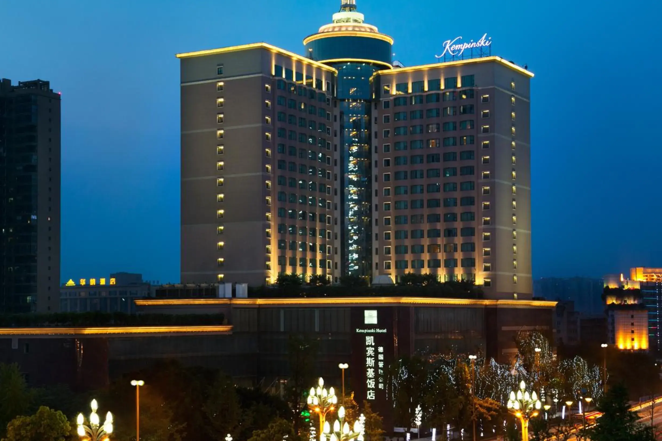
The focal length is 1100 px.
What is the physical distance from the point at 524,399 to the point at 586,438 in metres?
4.77

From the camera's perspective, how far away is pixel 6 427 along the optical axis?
213 ft

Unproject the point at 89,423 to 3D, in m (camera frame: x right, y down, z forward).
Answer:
(-13.11, 11.05, 60.05)

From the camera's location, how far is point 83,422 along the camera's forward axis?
183ft

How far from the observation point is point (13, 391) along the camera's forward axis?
68162 millimetres

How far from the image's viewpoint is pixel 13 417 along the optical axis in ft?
221

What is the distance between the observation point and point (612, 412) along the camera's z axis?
4880cm

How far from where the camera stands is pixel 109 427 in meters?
53.4

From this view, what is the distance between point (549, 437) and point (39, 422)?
102ft

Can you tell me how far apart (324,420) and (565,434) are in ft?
49.5

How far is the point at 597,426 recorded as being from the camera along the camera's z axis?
164ft

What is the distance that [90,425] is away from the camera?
55118mm

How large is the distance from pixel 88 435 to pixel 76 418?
1133 millimetres

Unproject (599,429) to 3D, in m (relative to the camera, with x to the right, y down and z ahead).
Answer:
(12.03, 9.34, 49.00)

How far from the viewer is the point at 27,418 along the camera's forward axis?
191 ft

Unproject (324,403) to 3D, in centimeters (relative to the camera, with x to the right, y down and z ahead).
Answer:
(-40, 1147, 6878)

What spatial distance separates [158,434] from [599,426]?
34550 mm
